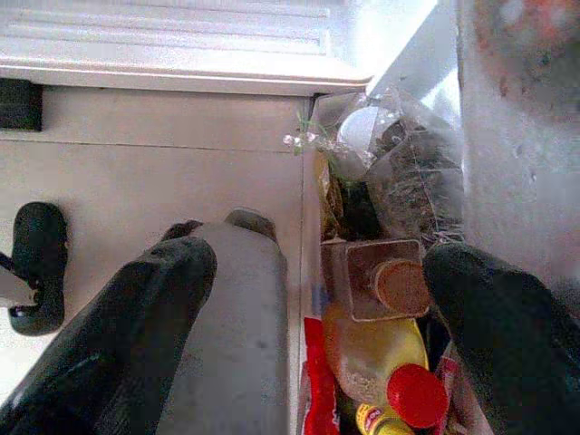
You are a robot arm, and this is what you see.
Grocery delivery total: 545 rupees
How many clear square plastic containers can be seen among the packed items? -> There is one clear square plastic container.
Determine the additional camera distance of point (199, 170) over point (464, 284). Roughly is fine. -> 20 inches
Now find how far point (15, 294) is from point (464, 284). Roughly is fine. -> 23 inches
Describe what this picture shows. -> Two dark gripper fingers reach over a narrow compartment packed with bottles, a clear container and plastic bags, with a pale floor to the left.
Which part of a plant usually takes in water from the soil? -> The roots
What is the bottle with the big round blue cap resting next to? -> The big round cap is red, not blue.
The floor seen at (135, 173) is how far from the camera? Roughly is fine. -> 23 inches
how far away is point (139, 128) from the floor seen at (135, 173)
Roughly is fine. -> 3 inches
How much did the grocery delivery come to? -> The grocery delivery came to 545 rupees.
